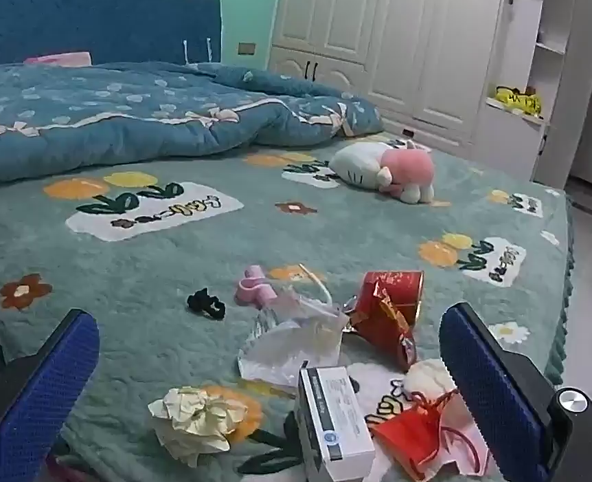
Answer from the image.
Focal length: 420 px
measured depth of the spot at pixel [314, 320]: 0.45 metres
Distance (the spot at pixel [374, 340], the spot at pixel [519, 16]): 2.59 metres
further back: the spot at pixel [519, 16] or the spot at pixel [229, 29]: the spot at pixel [229, 29]
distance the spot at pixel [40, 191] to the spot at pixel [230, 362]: 0.56 metres
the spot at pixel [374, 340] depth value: 0.50 metres
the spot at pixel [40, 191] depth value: 0.73 metres
